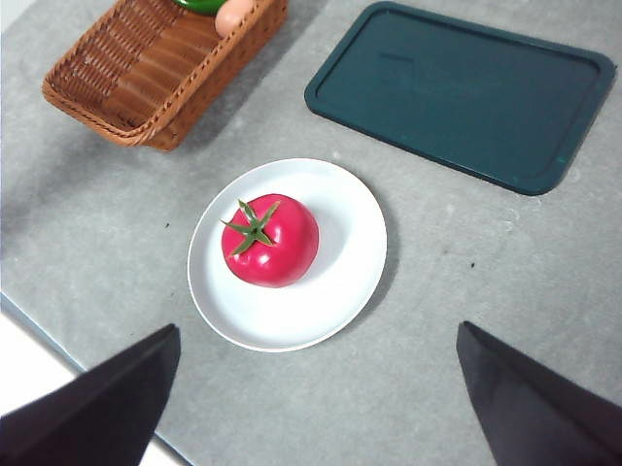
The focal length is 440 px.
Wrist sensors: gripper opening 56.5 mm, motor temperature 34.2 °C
Q: How much distance lies between the plate at pixel [346, 278] and the tomato at pixel [273, 240], point to point, in cm?
A: 7.6
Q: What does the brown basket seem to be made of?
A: It seems to be made of woven wicker or a wicker-like material.
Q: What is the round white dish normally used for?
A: It is normally used for serving or holding food.
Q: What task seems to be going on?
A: The gripper seems to be picking up or placing the tomato on the plate.
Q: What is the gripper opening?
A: The gripper opening is 56.5 mm.
Q: Can you tell how far the plate at pixel [346, 278] is from the camera, in cm?
A: 37.9
